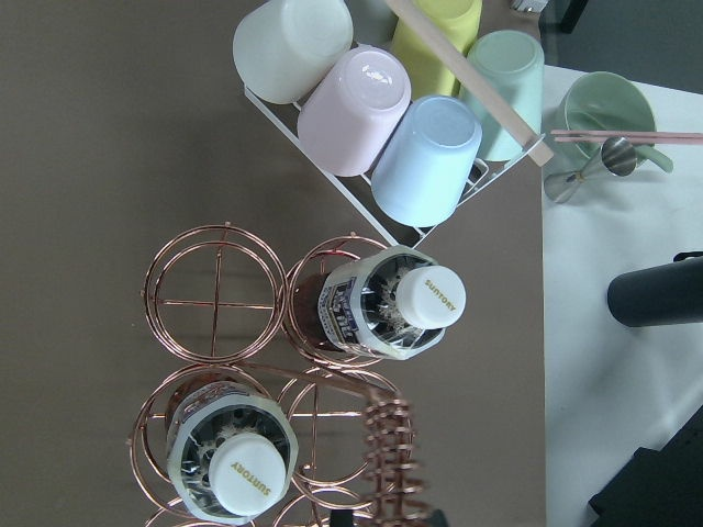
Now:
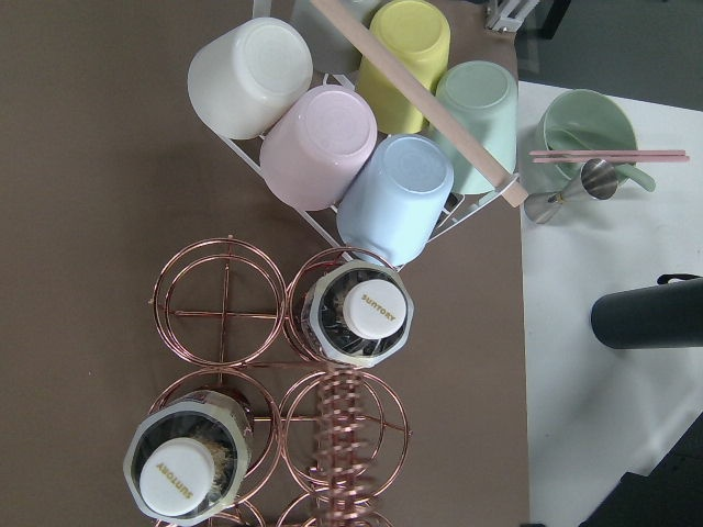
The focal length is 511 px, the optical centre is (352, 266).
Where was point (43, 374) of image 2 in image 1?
[87, 323]
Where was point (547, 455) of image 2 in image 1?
[562, 426]
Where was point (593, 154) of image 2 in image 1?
[612, 134]
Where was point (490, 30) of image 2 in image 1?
[515, 10]
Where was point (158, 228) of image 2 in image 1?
[196, 190]
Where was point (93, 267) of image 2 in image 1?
[135, 224]
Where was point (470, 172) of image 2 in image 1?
[496, 139]
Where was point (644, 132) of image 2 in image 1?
[662, 116]
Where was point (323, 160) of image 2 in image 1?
[361, 117]
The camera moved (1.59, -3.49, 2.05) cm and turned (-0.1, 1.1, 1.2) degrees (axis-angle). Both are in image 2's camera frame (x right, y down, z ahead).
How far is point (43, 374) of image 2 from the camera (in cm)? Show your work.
In image 1: (87, 323)
Lens distortion: small
With the camera's turn undone = (87, 323) rotated by (0.1, -1.1, -1.2) degrees = (76, 328)
Disparity in y = 328 - 374 = -46 px
Pixels from centre = 328 - 266 = 62 px
Depth = (focal length * move down - pixels from centre * move ahead) / disparity = (511 * (-3.49) - 62 * 2.05) / (-46) = (-1783.39 - 127.1) / (-46) = -1910.49 / (-46) = 41.5 cm
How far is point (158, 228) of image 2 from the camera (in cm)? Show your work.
In image 1: (196, 190)
Lens distortion: small
With the camera's turn undone = (196, 190) rotated by (0.1, -1.1, -1.2) degrees = (184, 192)
Disparity in y = 192 - 228 = -36 px
Pixels from centre = 192 - 266 = -74 px
Depth = (focal length * move down - pixels from centre * move ahead) / disparity = (511 * (-3.49) - (-74) * 2.05) / (-36) = (-1783.39 - (-151.7)) / (-36) = -1631.69 / (-36) = 45.3 cm
